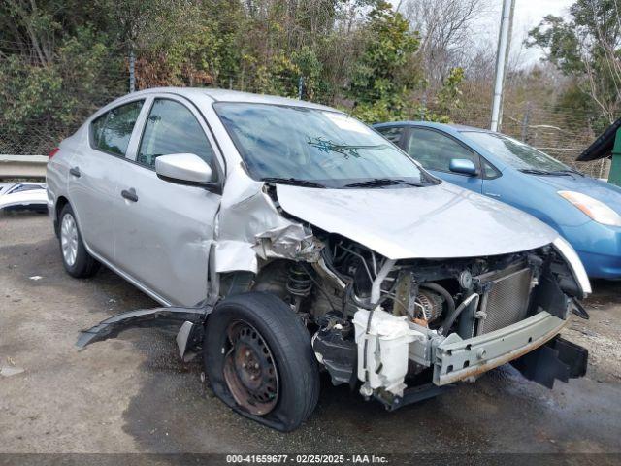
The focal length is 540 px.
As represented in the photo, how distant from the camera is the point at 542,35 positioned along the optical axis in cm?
2686

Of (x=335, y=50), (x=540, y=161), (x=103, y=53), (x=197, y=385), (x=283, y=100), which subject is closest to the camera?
(x=197, y=385)

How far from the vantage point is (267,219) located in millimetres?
2672

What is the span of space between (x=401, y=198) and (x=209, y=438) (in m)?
1.62

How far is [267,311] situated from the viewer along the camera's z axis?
8.47 ft

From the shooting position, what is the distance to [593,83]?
20906 mm

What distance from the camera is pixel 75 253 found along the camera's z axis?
15.4 ft

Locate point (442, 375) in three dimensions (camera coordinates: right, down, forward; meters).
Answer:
(0.55, 0.59, 2.23)

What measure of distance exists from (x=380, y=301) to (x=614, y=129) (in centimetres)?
733

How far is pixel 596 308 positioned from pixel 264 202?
3.68m

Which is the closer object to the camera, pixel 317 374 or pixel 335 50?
pixel 317 374

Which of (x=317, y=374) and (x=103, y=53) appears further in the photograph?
(x=103, y=53)

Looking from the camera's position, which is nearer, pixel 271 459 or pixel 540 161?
pixel 271 459

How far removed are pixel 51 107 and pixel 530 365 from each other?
344 inches

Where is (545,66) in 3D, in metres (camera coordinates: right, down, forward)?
(14.22, -10.06, 32.53)

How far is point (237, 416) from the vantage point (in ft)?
9.41

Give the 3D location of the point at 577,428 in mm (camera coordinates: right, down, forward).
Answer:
(1488, 1088, 2996)

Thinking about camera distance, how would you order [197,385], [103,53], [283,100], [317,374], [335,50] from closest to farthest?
[317,374] < [197,385] < [283,100] < [103,53] < [335,50]

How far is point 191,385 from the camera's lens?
3160mm

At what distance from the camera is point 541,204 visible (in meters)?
4.87

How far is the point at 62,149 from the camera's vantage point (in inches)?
193

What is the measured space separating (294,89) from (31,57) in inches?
201

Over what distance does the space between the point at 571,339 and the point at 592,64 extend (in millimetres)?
22099
